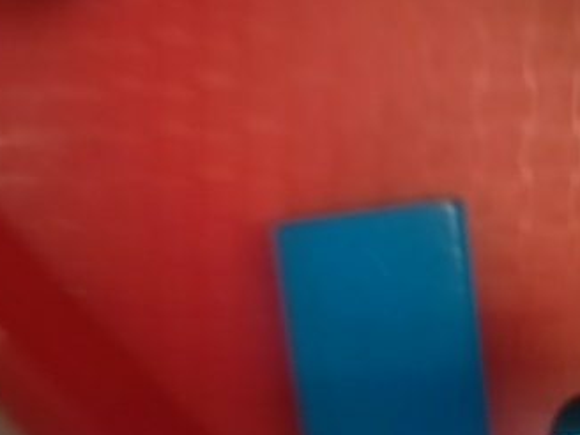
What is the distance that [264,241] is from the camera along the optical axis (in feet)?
0.330

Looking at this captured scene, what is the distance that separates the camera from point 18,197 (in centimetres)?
10.5

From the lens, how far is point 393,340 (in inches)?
3.44

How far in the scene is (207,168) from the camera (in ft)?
0.332

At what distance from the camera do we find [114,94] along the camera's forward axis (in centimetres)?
10.3

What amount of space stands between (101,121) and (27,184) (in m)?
0.018

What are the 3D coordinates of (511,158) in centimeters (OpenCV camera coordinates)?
(3.7, -1.0, 9.6)

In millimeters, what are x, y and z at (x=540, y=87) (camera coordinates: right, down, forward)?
(41, -22, 95)

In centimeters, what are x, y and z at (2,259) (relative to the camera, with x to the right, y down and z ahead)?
(-5.0, 0.7, 10.1)

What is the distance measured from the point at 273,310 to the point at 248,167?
25 mm

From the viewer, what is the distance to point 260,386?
10.1cm

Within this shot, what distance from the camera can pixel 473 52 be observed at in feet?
0.315

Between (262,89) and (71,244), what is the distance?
0.142 ft

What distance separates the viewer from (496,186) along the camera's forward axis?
0.096 metres

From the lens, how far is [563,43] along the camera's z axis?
0.310 feet

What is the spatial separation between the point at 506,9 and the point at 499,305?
0.049 m

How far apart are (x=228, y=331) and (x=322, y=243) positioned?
0.084ft

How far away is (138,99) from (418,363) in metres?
0.064
